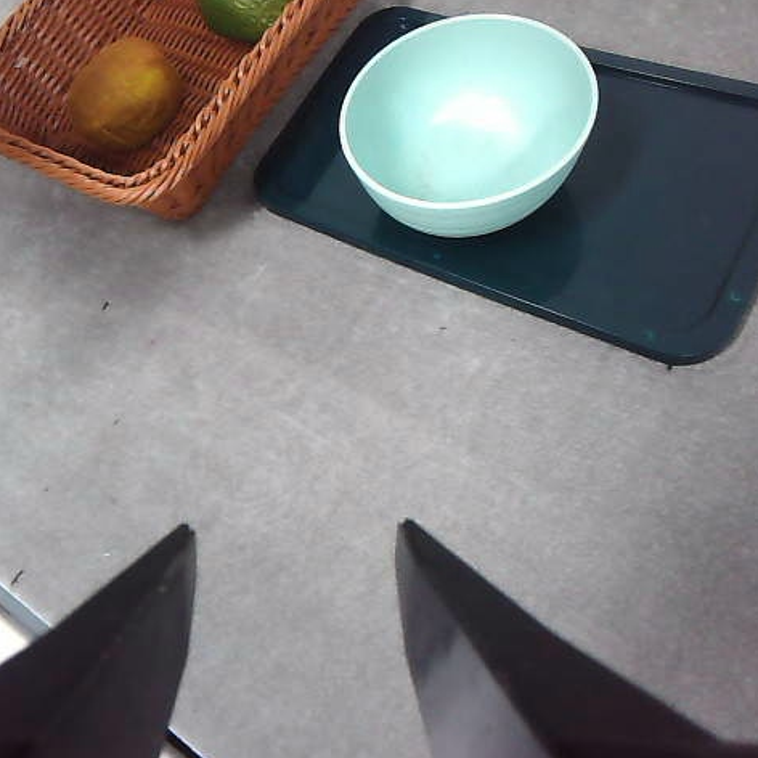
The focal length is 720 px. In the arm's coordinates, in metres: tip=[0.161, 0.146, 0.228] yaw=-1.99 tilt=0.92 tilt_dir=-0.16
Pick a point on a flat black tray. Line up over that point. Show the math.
Flat black tray: at (673, 215)
Where the gripper would land: (446, 686)
Offset right in the image: about 0.130 m
Offset up in the image: about 0.210 m
Image right, in the arm's axes = (cos(yaw), sin(yaw)) = (cos(-1.99), sin(-1.99)) = (-0.407, -0.913)
Image up, in the arm's axes = (-sin(yaw), cos(yaw)) = (0.913, -0.407)
Move = offset right * image right + offset up * image up = 0.130 * (-0.407, -0.913) + 0.210 * (0.913, -0.407) = (0.139, -0.204) m
New position = tip + move = (0.161, 0.146) + (0.139, -0.204) = (0.300, -0.058) m
Length of the move = sqrt(0.139^2 + (-0.204)^2) = 0.247 m
Lined up before moving (within 0.02 m)? 0.247 >= 0.02, so no
